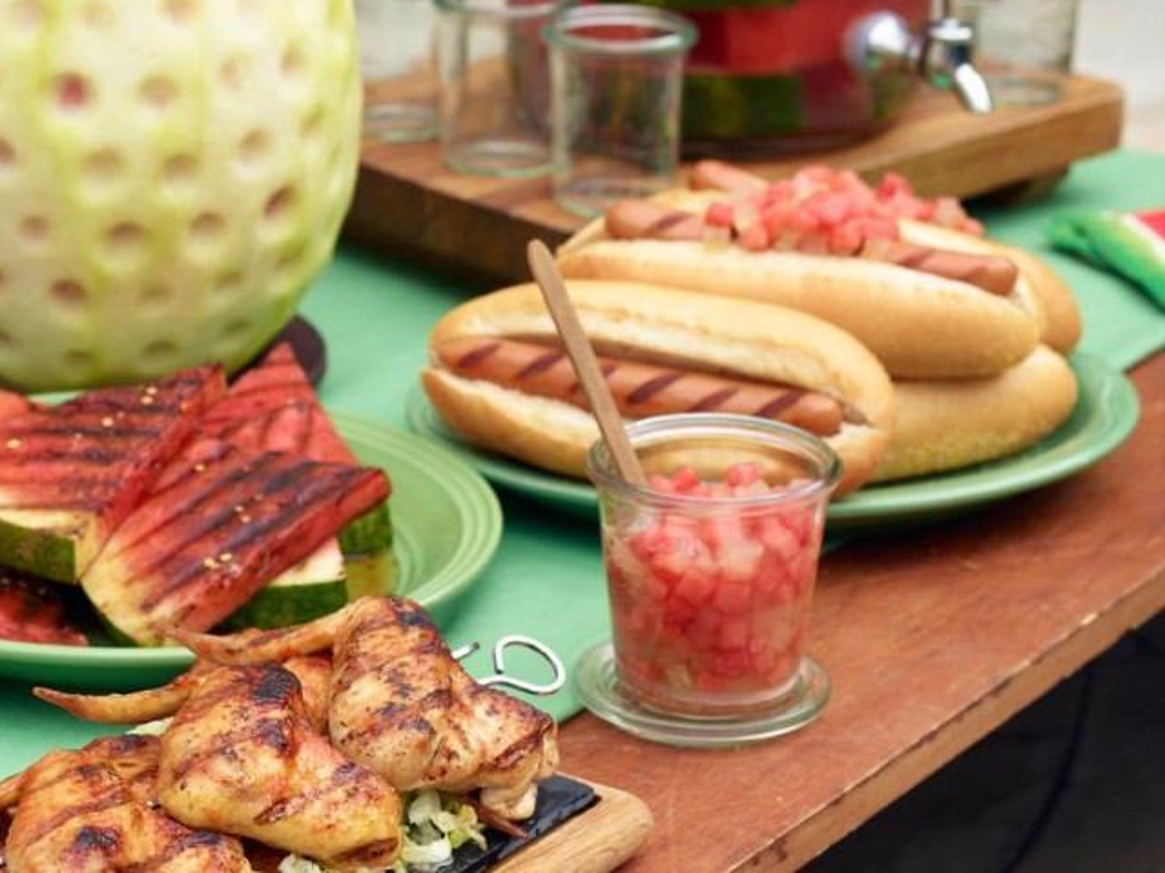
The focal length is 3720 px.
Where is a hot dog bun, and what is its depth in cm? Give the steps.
Position in the image: (841, 290)
Edge pixels: (569, 239), (1061, 330)
Span in pixels = sqrt((1061 - 569)^2 + (330 - 239)^2) = 500 px
Physical span ≈ 20.1 cm
Distance = focal length * physical span / span in pixels = 3720 * 20.1 / 500 = 149.5 cm
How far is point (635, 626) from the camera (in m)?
1.338
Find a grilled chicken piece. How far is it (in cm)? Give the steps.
Position in the image: (412, 704)
Edge pixels: (174, 633), (547, 775)
Span in pixels = sqrt((547 - 174)^2 + (775 - 633)^2) = 399 px
Physical span ≈ 12.9 cm
Distance = focal length * physical span / span in pixels = 3720 * 12.9 / 399 = 120.3 cm
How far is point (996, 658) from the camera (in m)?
1.393
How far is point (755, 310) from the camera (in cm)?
147.4
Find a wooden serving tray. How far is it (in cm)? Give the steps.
Position in the image: (527, 206)
Edge pixels: (345, 225), (1118, 124)
Span in pixels = sqrt((1118 - 345)^2 + (225 - 124)^2) = 780 px
Physical span ≈ 37.5 cm
Distance = focal length * physical span / span in pixels = 3720 * 37.5 / 780 = 178.8 cm
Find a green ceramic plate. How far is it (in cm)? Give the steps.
Position in the image: (874, 502)
Edge pixels: (420, 431), (1129, 436)
Span in pixels = sqrt((1129 - 420)^2 + (436 - 431)^2) = 709 px
Physical span ≈ 28.2 cm
Distance = focal length * physical span / span in pixels = 3720 * 28.2 / 709 = 148.0 cm
